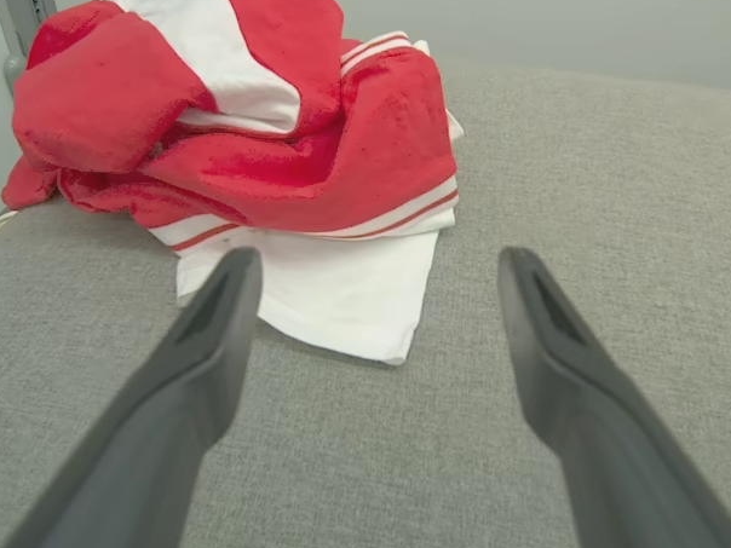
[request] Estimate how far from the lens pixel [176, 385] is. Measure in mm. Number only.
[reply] 76
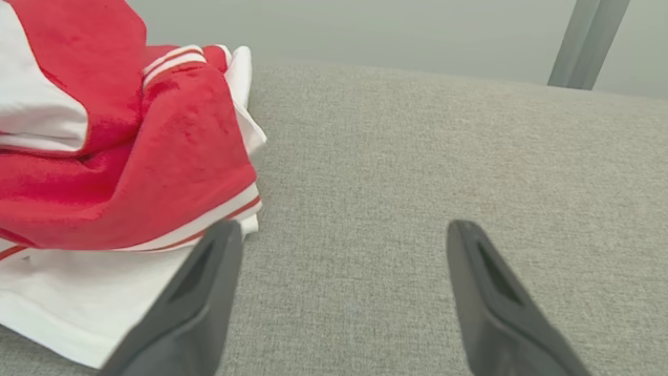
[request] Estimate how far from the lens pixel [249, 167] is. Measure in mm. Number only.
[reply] 251
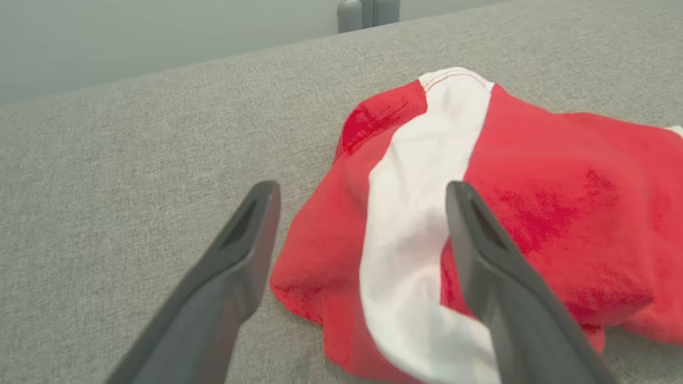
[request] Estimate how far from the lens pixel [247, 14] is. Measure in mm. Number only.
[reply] 605
